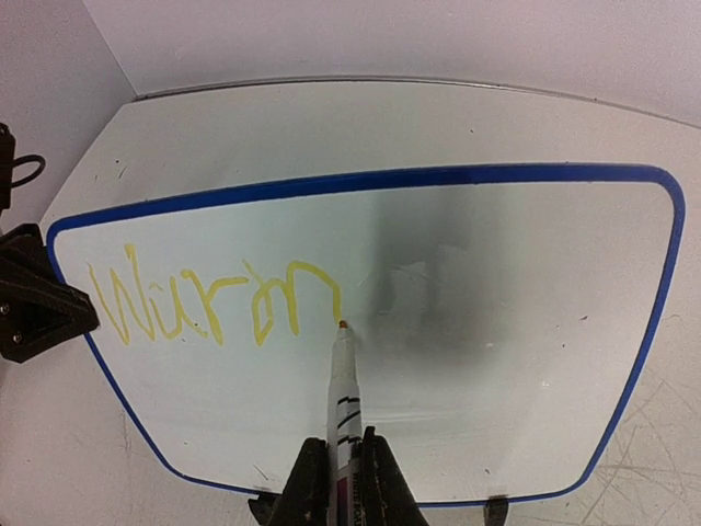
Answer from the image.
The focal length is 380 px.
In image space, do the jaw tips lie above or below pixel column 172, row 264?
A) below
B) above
A
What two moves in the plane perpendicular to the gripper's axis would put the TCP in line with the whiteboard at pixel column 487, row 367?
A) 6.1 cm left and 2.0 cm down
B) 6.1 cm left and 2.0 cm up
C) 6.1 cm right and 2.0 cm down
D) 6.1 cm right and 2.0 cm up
C
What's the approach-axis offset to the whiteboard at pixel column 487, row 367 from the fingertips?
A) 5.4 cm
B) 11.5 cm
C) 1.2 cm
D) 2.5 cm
A
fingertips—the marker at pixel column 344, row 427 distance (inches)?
0.3 in
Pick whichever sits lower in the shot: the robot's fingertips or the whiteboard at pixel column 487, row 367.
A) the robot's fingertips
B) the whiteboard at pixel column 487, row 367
A
